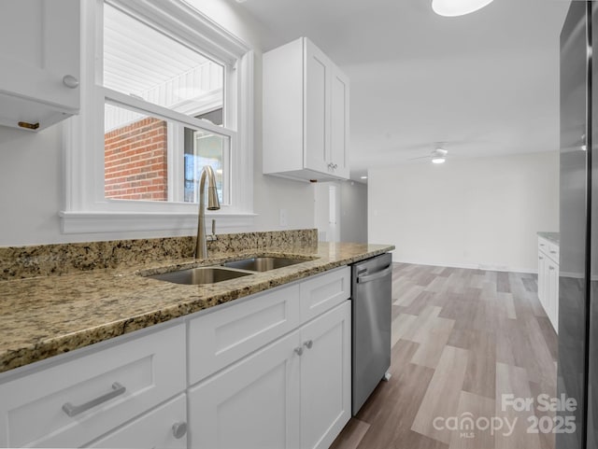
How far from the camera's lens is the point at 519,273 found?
589 cm

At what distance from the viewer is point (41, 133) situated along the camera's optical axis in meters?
1.07

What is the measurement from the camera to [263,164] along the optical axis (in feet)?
6.75

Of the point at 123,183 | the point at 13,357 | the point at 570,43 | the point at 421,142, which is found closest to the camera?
the point at 13,357

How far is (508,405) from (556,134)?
14.5 ft

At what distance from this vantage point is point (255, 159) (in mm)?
2020

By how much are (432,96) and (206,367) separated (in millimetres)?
3417

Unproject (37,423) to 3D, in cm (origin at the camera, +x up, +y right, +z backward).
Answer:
(-33, -43, -50)

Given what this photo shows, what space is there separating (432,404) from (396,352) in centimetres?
69

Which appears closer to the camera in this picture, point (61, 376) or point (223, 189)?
point (61, 376)

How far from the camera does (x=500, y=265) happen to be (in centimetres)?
618

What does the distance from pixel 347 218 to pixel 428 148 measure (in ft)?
14.9

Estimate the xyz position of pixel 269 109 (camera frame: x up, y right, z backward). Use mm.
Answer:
(761, -195, -2006)

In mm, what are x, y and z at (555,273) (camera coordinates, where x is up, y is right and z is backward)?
(-468, 2426, -2865)

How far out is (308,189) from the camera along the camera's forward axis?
2545 mm

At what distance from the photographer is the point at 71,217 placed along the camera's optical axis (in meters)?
1.13

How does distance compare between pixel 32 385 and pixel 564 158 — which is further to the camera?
pixel 564 158

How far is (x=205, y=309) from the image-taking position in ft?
2.54

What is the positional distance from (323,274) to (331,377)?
0.49 meters

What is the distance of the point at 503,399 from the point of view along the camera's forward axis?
187cm

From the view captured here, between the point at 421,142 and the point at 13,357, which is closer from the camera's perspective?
the point at 13,357

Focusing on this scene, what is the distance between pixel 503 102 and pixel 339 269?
3.18m

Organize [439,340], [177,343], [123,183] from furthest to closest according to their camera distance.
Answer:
1. [439,340]
2. [123,183]
3. [177,343]
